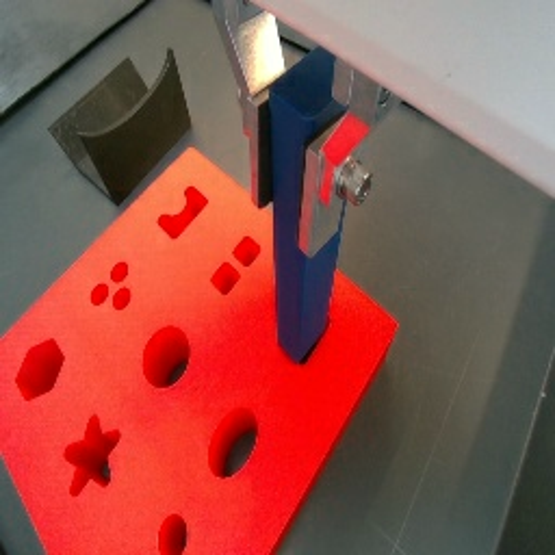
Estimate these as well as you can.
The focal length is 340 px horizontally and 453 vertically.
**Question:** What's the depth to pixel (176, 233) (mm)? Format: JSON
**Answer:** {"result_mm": 305}

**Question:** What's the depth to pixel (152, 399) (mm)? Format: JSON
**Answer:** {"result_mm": 233}

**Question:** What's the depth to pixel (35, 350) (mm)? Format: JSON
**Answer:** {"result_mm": 258}

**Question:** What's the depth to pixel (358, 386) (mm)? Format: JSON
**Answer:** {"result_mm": 225}

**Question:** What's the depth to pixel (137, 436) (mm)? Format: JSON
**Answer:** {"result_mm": 223}

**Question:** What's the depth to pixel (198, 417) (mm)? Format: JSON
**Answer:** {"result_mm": 225}

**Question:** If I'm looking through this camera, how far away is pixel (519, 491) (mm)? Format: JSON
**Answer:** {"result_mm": 231}

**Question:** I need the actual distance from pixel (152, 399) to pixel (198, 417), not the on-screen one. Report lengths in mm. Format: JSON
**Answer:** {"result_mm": 34}

